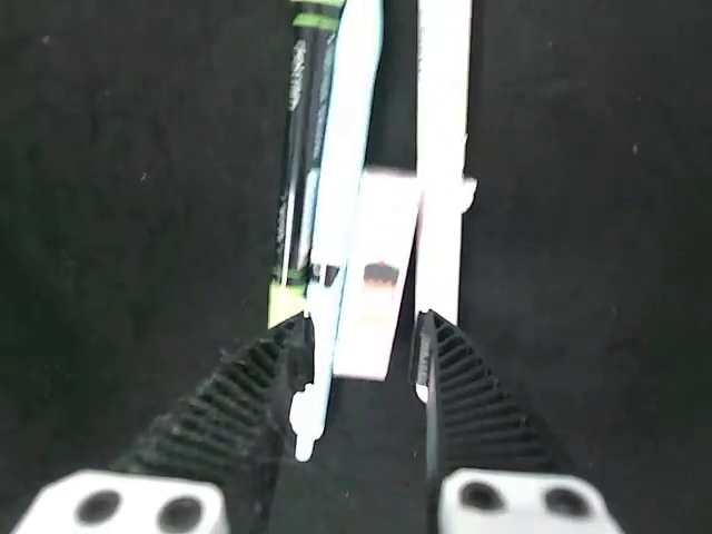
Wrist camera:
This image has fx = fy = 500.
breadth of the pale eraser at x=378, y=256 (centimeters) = 1.8
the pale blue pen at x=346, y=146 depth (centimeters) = 14.1
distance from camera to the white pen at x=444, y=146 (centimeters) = 14.1
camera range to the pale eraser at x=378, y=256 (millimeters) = 149
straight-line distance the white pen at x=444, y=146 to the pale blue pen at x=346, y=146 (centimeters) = 2.7
